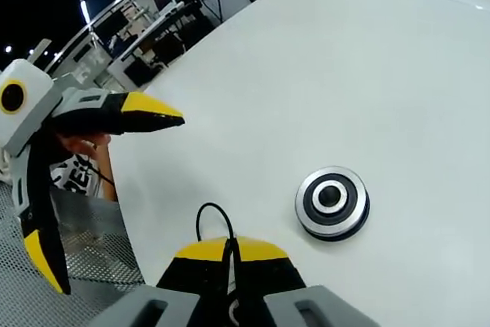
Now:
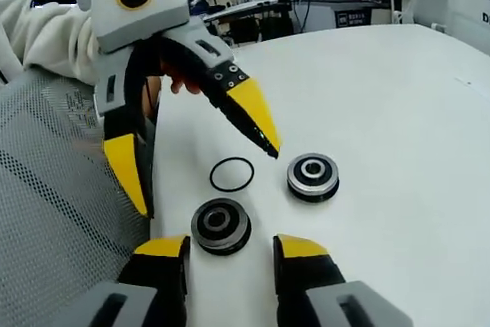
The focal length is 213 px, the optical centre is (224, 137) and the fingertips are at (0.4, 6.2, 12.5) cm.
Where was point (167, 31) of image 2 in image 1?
[53, 111]
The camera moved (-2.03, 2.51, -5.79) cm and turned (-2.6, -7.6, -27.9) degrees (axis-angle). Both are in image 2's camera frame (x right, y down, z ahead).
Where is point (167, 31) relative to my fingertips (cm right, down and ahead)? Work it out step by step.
In image 1: (53, 111)
Lens distortion: too large to triangulate
Depth ≈ 15.1 cm
Right of the camera ≈ -4.6 cm
Down from the camera ≈ -8.5 cm
Offset = (right, down, depth) - fingertips = (-4.6, -8.5, 15.1) - (0.4, 6.2, 12.5) = (-5.0, -14.7, 2.6) cm
Would closing now pinch that exact spot? no
